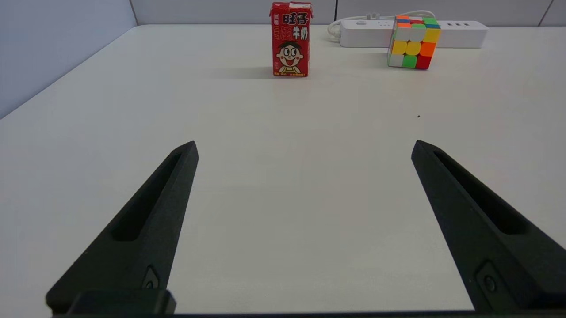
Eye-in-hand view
If I'm looking through this camera, how far away is the cube at pixel <413, 42>? Report lengths in centimeters. Number only.
39.1
If I'm looking through this camera, how far away is point <181, 59>? Report lengths in centimeters. Number only.
44.2
If I'm looking through this camera, how far away is point <487, 123>? Report lengths in centimeters. Number only.
30.7
If I'm looking through this camera, how far away is point <540, 276>? Report lengths in centimeters. Number only.
6.3
If I'm looking through this camera, how far away is point <190, 107>? Report lengths in centimeters. Number only.
33.3
